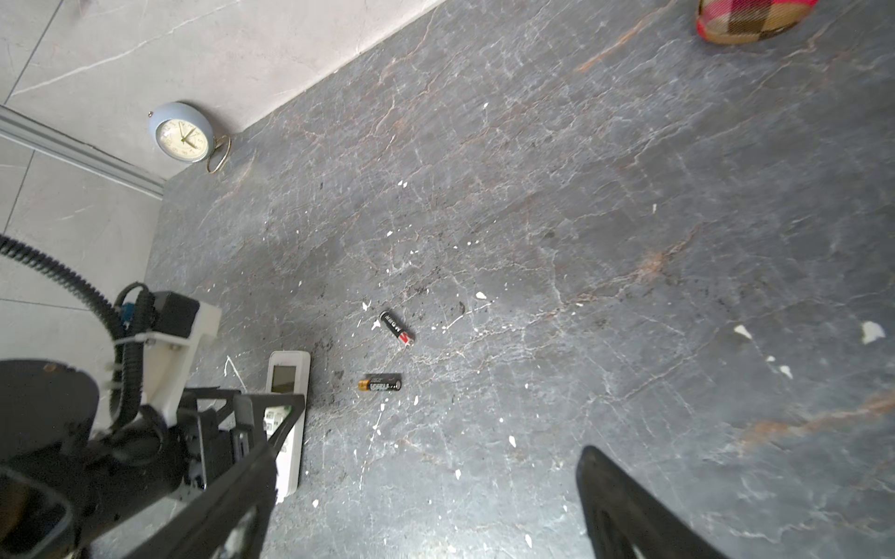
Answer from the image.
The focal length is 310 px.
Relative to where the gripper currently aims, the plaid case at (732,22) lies 19.6 cm right and 13.5 cm up.
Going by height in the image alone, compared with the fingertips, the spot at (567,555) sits lower.
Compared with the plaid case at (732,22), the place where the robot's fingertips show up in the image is lower.
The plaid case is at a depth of 19.9 cm.
